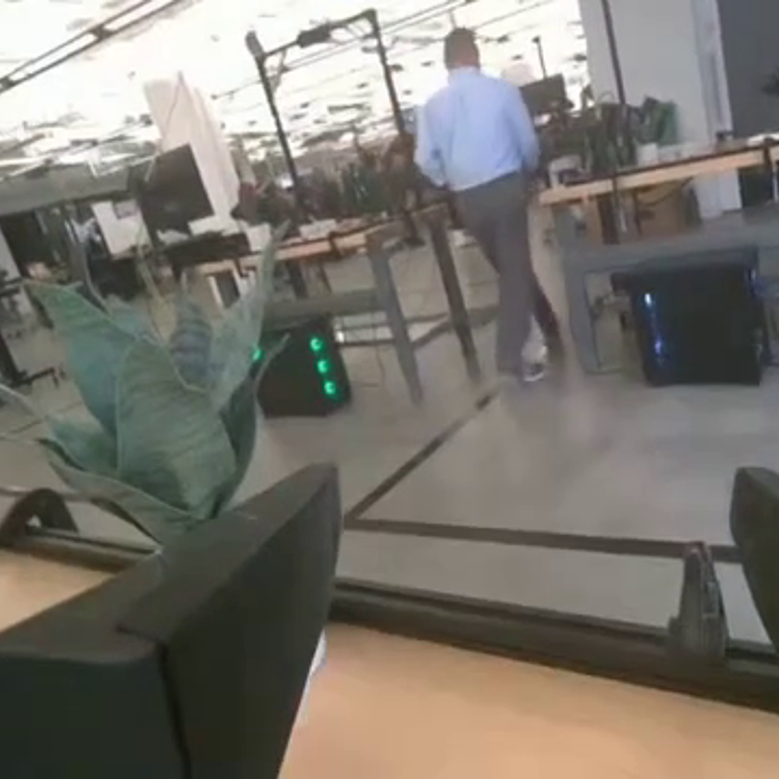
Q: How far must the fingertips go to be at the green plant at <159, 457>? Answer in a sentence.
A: Measured from the fingertips, the green plant at <159, 457> is 0.255 meters away.
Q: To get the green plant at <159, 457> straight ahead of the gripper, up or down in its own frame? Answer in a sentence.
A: For pointing at the green plant at <159, 457>, the required vertical shift in the gripper frame is down.
